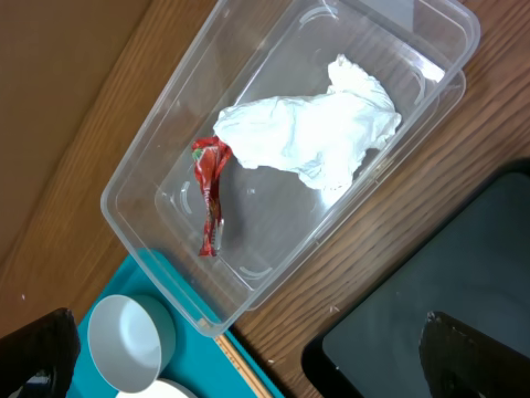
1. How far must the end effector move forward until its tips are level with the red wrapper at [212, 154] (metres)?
0.308 m.
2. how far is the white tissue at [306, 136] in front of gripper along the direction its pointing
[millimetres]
259 mm.
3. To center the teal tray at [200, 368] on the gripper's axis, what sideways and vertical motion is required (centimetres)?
Left 6.0 cm / down 30.7 cm.
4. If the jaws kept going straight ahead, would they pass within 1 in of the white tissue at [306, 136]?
No.
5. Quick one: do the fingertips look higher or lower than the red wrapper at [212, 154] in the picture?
Lower.
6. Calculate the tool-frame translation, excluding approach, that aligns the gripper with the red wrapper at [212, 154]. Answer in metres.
Left 0.041 m / down 0.050 m.
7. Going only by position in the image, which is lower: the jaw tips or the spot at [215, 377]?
The spot at [215, 377].
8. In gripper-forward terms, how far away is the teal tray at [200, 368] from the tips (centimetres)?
24.4 cm.
